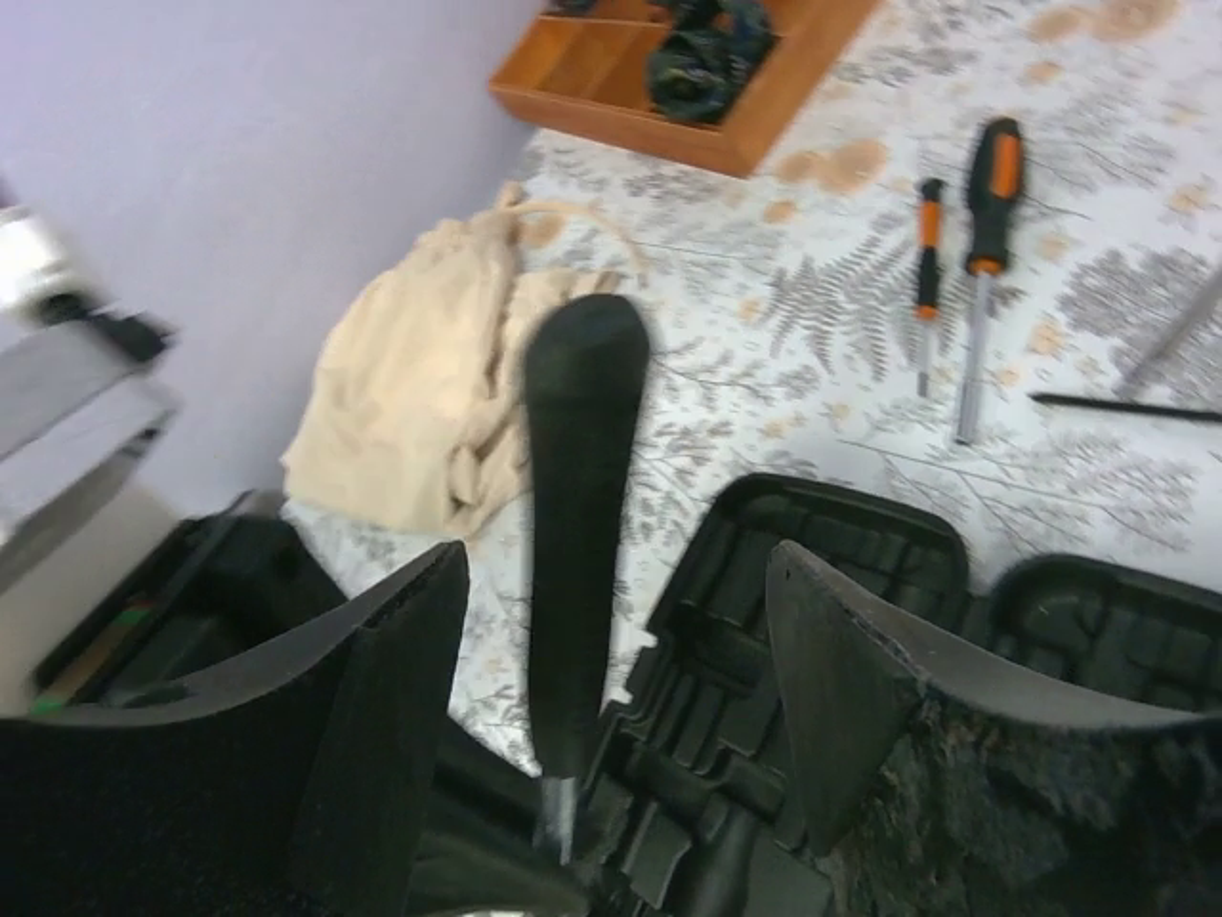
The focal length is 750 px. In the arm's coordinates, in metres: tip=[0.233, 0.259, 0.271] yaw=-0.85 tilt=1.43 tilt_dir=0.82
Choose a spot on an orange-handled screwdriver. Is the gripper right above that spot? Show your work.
Orange-handled screwdriver: pixel (930, 190)
Where the gripper would land: (936, 748)
Offset right in the image ≈ 0.064 m
Offset up in the image ≈ 0.310 m
Image right, in the arm's axes = (cos(yaw), sin(yaw)) = (cos(-0.85), sin(-0.85)) = (0.660, -0.751)
Image up, in the arm's axes = (-sin(yaw), cos(yaw)) = (0.751, 0.660)
Move = offset right × image right + offset up × image up = 0.064 × (0.660, -0.751) + 0.310 × (0.751, 0.660) = (0.275, 0.157) m
New position = tip + move = (0.233, 0.259) + (0.275, 0.157) = (0.508, 0.416) m
Distance to move = √(0.275² + 0.157²) = 0.317 m
Lined up (within 0.02 m)? 0.317 ≥ 0.02, so no
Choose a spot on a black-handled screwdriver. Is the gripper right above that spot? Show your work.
Black-handled screwdriver: pixel (587, 354)
Where the gripper would land: (936, 748)
Offset right in the image ≈ 0.032 m, after correcting for the viewing angle (in raw pixels, the point is left of the landing spot)
Offset up in the image ≈ 0.003 m
Image right, in the arm's axes = (cos(yaw), sin(yaw)) = (cos(-0.85), sin(-0.85)) = (0.660, -0.751)
Image up, in the arm's axes = (-sin(yaw), cos(yaw)) = (0.751, 0.660)
Move = offset right × image right + offset up × image up = 0.032 × (0.660, -0.751) + 0.003 × (0.751, 0.660) = (0.023, -0.022) m
New position = tip + move = (0.233, 0.259) + (0.023, -0.022) = (0.256, 0.237) m
Distance to move = √(0.023² + (-0.022)²) = 0.032 m
Lined up (within 0.02 m)? 0.032 ≥ 0.02, so no
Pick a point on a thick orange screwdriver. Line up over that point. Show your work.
Thick orange screwdriver: pixel (995, 186)
Where the gripper would land: (936, 748)
Offset right in the image ≈ 0.096 m
Offset up in the image ≈ 0.278 m
Image right, in the arm's axes = (cos(yaw), sin(yaw)) = (cos(-0.85), sin(-0.85)) = (0.660, -0.751)
Image up, in the arm's axes = (-sin(yaw), cos(yaw)) = (0.751, 0.660)
Move = offset right × image right + offset up × image up = 0.096 × (0.660, -0.751) + 0.278 × (0.751, 0.660) = (0.272, 0.111) m
New position = tip + move = (0.233, 0.259) + (0.272, 0.111) = (0.505, 0.370) m
Distance to move = √(0.272² + 0.111²) = 0.294 m
Lined up before the move (within 0.02 m)? 0.294 ≥ 0.02, so no
